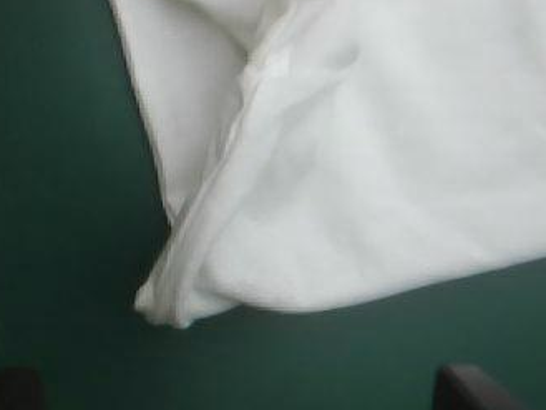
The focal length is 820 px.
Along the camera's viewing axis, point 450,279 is 0.264 m out.
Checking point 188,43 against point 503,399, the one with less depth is point 503,399.
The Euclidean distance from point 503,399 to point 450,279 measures 0.160 m.
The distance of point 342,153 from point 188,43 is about 0.058 m.
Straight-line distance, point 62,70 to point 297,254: 0.090 m.
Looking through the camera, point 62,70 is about 0.246 m away.
